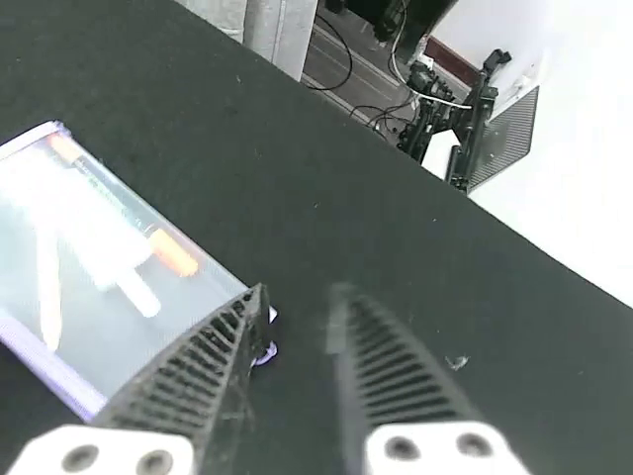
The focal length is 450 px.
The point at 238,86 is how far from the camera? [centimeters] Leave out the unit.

42.6

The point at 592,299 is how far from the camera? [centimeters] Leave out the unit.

46.5

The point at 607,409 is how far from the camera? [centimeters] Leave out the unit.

41.7

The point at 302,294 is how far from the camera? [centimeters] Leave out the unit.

36.4

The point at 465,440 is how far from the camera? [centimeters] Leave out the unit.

8.0

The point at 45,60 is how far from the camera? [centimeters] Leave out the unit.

37.3

